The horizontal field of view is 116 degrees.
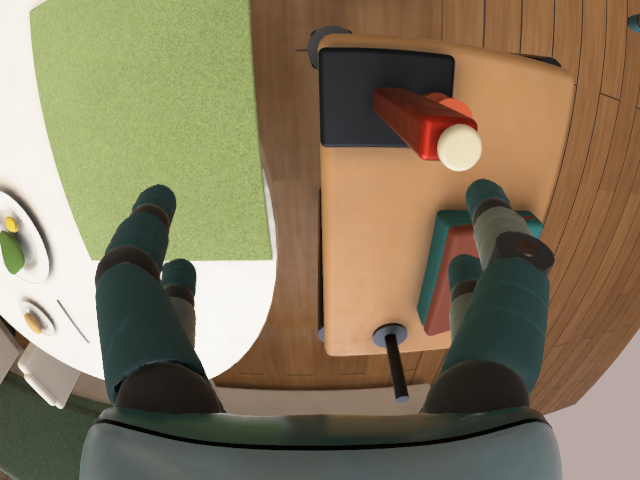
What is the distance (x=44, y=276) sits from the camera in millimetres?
585

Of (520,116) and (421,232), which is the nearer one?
(520,116)

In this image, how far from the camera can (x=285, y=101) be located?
1095 millimetres

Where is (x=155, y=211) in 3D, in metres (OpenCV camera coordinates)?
(-0.056, -0.010, 0.097)

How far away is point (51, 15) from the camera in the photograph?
0.29 m

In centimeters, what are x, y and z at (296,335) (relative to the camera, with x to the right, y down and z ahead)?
(-13.8, 56.2, 179.4)

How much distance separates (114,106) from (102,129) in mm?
49

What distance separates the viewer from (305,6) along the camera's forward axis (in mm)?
897

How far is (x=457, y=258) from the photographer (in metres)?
0.13

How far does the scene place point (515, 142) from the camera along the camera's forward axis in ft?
1.26

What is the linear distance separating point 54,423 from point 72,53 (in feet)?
8.01

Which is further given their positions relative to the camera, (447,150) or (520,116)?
(520,116)

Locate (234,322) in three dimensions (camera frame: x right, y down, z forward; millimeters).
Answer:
(-190, 183, 666)

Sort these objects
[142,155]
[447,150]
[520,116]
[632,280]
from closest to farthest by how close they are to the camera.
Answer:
[447,150]
[520,116]
[142,155]
[632,280]

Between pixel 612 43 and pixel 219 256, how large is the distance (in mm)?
1884

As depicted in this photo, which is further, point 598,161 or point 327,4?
point 598,161

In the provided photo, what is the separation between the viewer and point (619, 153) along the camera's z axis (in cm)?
112.8

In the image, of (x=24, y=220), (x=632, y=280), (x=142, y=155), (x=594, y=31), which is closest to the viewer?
(x=142, y=155)

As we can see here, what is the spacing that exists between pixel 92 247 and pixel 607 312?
3.26 metres

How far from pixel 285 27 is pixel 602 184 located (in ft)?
5.83

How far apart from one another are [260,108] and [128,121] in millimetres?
762

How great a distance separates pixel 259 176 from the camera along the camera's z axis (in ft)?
1.56

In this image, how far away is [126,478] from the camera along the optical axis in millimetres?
25
